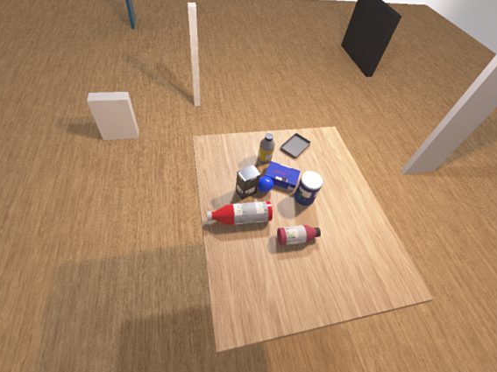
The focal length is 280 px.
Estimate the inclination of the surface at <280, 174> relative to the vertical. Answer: Around 89 deg
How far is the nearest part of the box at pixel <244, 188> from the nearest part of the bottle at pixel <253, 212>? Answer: Around 3.7cm
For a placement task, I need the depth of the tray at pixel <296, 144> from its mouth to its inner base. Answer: Around 1.3cm
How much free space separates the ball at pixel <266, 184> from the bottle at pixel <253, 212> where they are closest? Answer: Around 4.9cm
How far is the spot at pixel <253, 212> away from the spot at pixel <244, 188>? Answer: Around 8.8cm
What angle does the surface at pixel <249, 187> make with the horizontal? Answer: Around 90 deg
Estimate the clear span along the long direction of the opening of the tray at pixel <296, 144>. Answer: Around 11.5cm
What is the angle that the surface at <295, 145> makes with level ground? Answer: Around 0 deg
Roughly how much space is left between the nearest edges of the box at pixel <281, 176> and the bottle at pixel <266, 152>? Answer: Around 1.5cm
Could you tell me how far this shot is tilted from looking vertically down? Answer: Around 36 deg
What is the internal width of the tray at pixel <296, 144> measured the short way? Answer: Around 7.6cm
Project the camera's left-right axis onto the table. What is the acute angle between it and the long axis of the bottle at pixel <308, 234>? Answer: Around 9 deg
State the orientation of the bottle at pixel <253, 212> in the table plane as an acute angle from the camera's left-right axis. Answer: Around 8 deg
